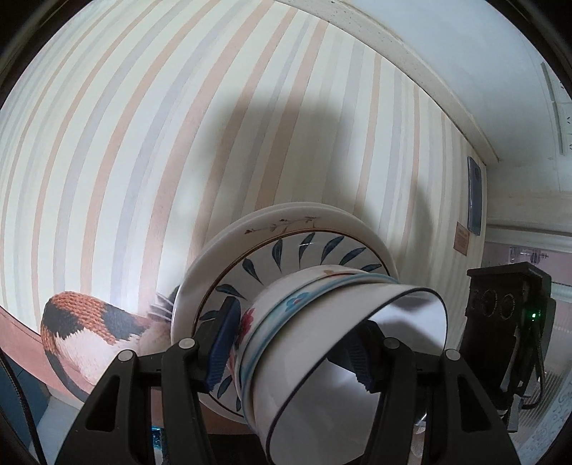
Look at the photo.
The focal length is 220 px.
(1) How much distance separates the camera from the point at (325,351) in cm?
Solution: 6.3 centimetres from the camera.
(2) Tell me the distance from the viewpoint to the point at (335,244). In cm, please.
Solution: I'd say 15.0 centimetres.
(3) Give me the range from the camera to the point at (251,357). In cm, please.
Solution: Looks like 8.3 centimetres.
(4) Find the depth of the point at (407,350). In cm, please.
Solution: Close to 7.1 centimetres.
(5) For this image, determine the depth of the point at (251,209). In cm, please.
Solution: Depth: 16.5 centimetres.
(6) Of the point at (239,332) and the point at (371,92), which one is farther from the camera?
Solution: the point at (371,92)
